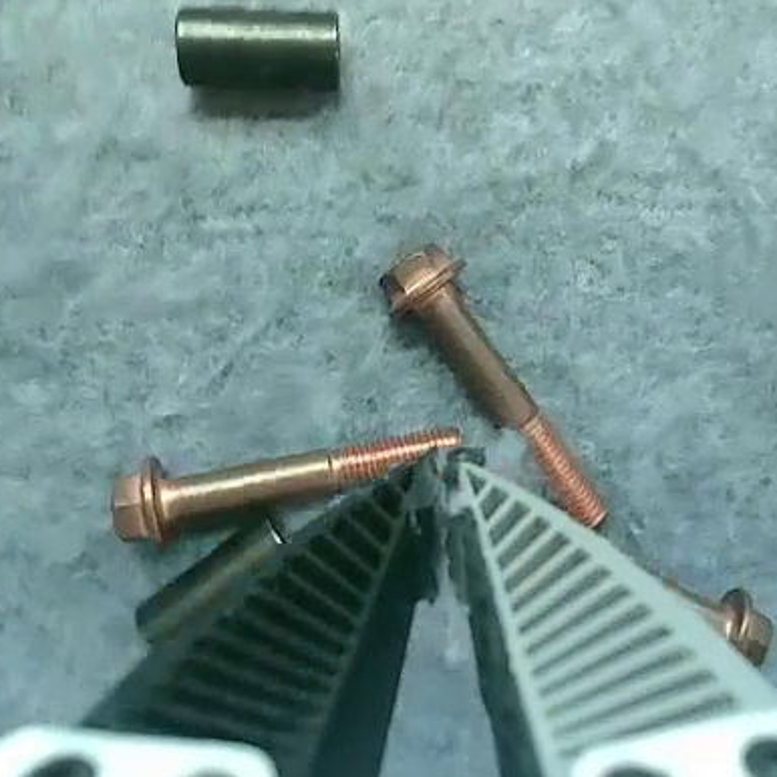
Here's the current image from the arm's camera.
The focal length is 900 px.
Could you estimate how far the free sleeve at column 258, row 49 is from the camera? Give it in cm. A rough figure will do.
20 centimetres

How much does the free sleeve at column 258, row 49 measure along its longest side? Give it in cm. A rough figure will do.
4 centimetres

